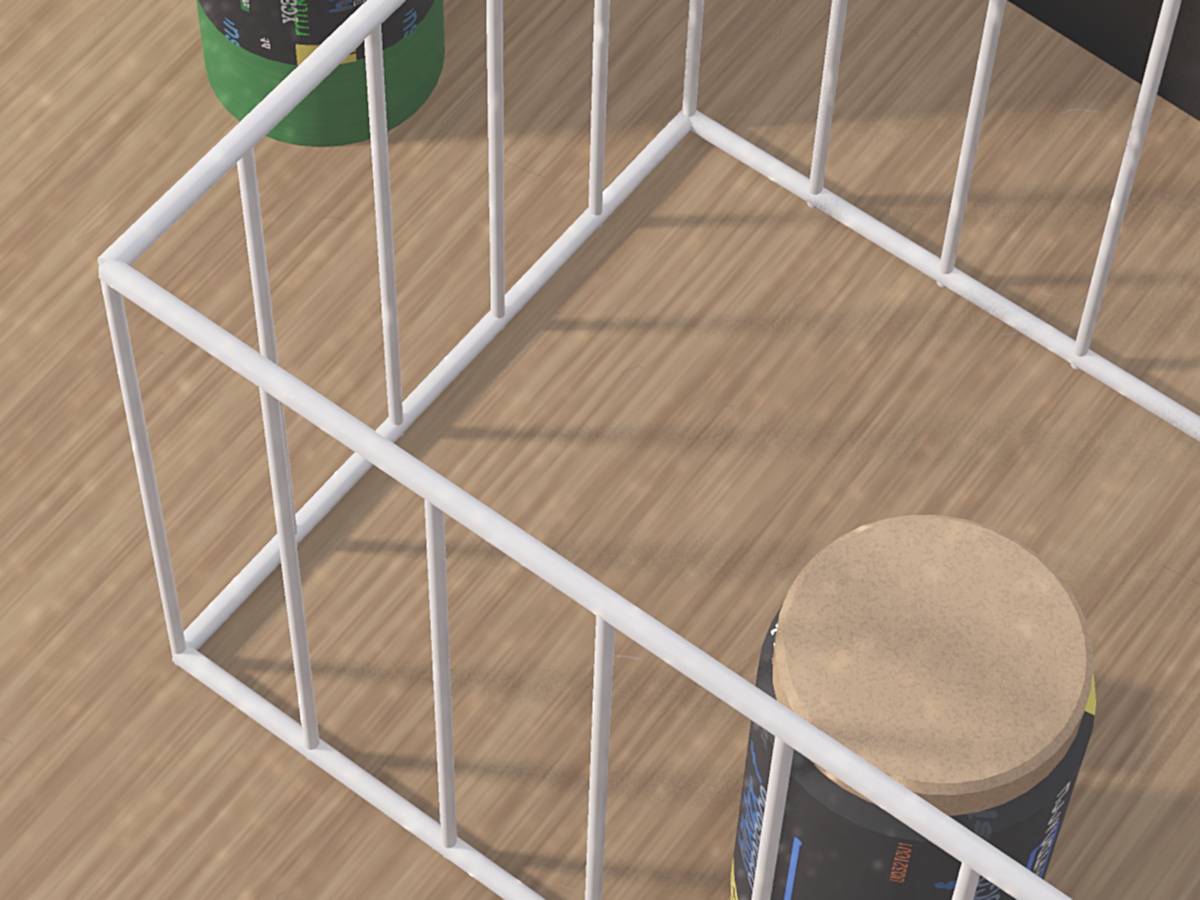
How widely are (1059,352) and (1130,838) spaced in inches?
6.17

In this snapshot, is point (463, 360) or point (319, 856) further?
point (463, 360)

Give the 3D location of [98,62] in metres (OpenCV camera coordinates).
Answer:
(-0.158, -0.122, 1.025)

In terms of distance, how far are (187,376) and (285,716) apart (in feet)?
0.399

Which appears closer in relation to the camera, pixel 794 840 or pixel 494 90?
pixel 794 840

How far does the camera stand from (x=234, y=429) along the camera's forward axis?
954 millimetres

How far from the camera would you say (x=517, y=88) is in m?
1.023

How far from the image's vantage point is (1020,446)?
95.6 centimetres

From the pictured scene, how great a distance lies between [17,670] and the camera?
0.910 meters

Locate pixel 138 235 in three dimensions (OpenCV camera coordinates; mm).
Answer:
(-107, -50, 753)

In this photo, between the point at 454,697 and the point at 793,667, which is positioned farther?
the point at 454,697

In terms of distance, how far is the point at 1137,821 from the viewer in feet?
2.927

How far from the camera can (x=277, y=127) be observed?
3.294 ft

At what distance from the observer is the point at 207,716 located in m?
0.904

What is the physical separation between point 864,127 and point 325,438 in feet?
0.659

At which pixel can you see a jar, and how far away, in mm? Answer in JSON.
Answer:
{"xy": [923, 702], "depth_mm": 750}

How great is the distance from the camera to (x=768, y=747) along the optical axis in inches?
30.33

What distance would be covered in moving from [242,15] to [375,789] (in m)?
0.239
